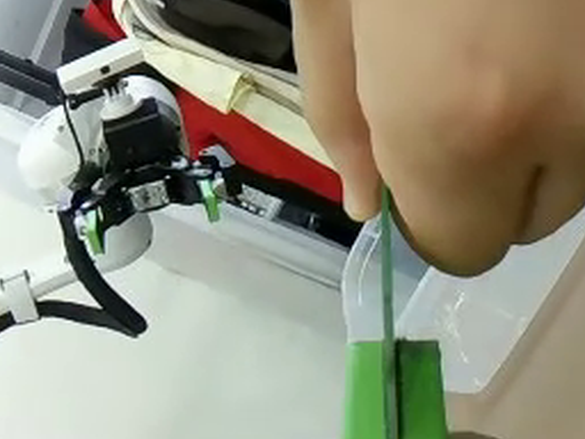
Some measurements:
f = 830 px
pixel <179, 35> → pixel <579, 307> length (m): 1.38
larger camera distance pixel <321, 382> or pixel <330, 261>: pixel <330, 261>
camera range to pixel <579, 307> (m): 0.55
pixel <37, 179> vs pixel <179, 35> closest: pixel <37, 179>
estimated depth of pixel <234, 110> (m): 1.84
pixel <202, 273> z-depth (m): 1.90
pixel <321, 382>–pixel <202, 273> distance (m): 0.38
